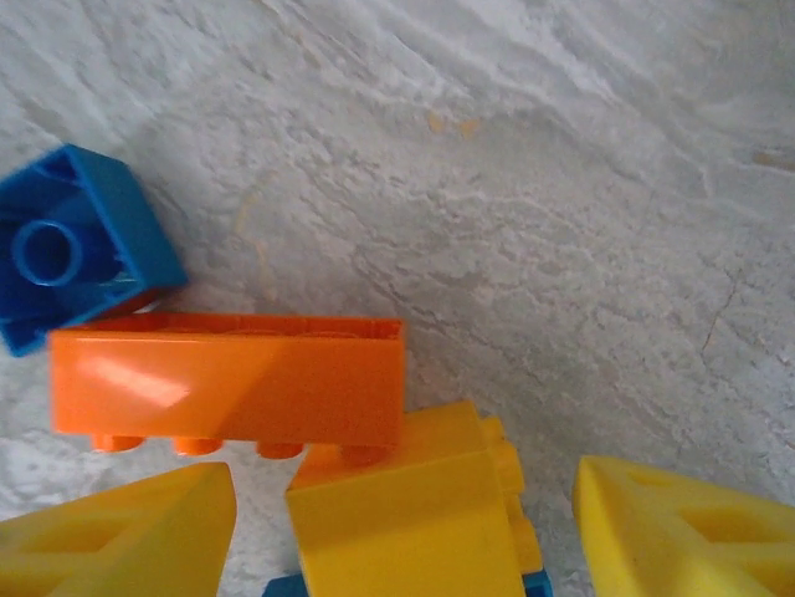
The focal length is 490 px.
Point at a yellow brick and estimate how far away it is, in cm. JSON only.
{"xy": [426, 521], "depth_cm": 8.6}
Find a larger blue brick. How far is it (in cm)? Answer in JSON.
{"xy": [87, 251], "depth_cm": 9.7}
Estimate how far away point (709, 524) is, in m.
0.071
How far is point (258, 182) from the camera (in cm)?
11.4
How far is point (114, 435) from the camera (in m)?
0.087
